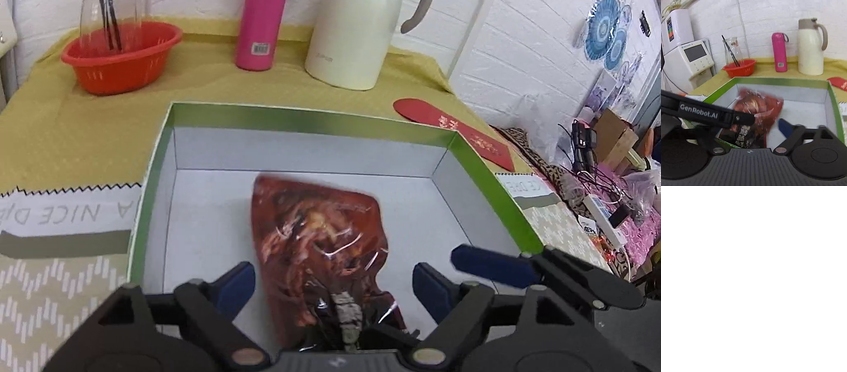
Report the depth value at the box at (x=833, y=100).
16.5cm

Let me know the depth of point (x=797, y=176).
3.4cm

What's the depth of point (x=714, y=24) in this frame?
57.9cm

